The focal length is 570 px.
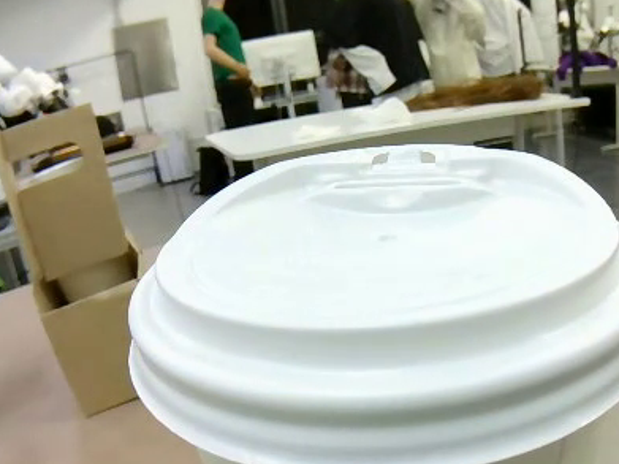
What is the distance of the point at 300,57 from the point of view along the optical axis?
4.963 metres

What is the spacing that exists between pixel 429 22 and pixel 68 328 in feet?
10.166

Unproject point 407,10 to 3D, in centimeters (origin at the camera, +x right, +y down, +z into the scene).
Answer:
(48.9, -117.8, 286.4)

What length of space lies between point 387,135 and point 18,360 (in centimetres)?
122.5

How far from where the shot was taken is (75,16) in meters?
5.786

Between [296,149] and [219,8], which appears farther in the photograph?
[219,8]

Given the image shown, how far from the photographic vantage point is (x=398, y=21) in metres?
2.804

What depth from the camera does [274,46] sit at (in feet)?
15.948

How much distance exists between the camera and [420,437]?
0.063 m

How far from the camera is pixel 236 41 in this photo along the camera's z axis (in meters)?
4.159

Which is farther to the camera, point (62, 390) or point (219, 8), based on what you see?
point (219, 8)

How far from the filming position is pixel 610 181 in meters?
3.895

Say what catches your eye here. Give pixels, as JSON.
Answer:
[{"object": "white lid", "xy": [391, 276]}]

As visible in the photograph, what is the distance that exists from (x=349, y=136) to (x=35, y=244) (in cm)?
117.4

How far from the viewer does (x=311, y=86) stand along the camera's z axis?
5.385 meters

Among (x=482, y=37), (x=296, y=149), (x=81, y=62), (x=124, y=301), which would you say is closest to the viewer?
(x=124, y=301)

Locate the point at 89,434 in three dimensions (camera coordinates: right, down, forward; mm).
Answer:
(-167, 146, 391)

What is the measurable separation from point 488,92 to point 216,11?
280.2 centimetres
